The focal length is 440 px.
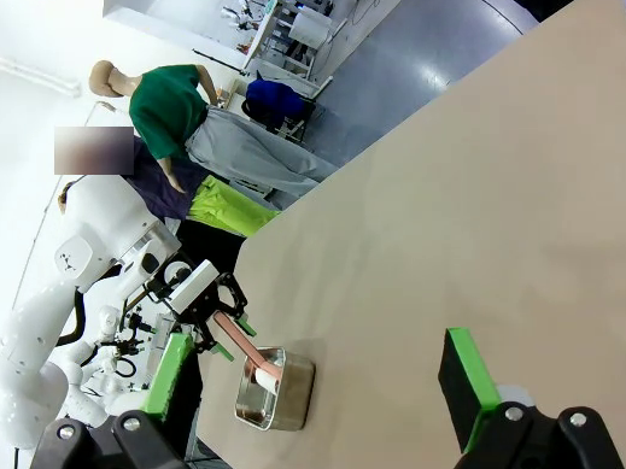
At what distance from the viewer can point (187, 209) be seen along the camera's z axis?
227.1cm

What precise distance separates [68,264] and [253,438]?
0.439 metres

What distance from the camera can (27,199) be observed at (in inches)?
161.97

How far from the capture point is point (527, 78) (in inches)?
16.32

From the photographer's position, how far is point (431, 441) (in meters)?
0.368

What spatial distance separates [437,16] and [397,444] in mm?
2590

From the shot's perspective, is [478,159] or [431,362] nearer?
[431,362]

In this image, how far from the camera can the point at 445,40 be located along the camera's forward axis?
219.2cm

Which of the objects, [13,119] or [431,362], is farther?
[13,119]

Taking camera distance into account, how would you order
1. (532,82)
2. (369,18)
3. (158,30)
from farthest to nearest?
(158,30) → (369,18) → (532,82)

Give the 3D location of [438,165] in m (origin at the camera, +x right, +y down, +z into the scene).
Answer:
(0.155, -0.085, 0.523)

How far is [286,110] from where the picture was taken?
12.410 ft

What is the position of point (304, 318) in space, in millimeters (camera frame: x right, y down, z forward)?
(-15, 141, 722)

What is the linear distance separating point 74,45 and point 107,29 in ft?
1.688

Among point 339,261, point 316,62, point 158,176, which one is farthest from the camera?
point 316,62

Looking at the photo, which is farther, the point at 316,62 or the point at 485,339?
the point at 316,62

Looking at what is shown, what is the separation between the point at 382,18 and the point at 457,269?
3423 millimetres

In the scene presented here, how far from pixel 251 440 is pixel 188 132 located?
143.8 cm

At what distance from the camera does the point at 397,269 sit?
1.729 feet

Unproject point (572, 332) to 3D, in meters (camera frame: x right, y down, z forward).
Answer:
(0.193, 0.074, 0.281)

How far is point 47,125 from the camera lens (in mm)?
4223

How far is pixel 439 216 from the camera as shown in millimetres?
485

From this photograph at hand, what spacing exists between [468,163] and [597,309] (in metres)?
0.245
